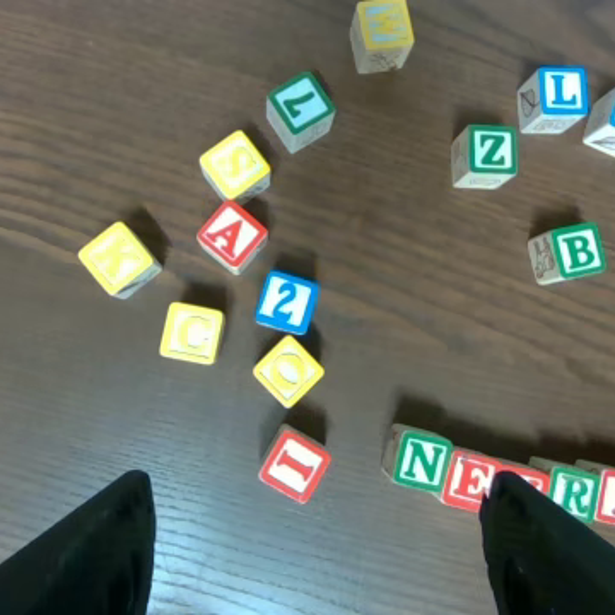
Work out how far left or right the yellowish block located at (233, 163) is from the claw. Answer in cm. 4.6 cm to the left
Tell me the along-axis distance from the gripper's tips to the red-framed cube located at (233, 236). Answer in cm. approximately 22.4 cm
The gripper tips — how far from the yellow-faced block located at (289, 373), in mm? approximately 212 mm
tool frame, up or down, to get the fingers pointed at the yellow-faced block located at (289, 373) down
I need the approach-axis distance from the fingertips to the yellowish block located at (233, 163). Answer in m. approximately 0.246 m
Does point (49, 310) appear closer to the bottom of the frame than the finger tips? no
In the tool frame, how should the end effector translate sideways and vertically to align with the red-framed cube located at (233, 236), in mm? 45 mm to the left, then 28 mm down
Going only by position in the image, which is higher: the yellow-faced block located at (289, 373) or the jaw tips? the yellow-faced block located at (289, 373)
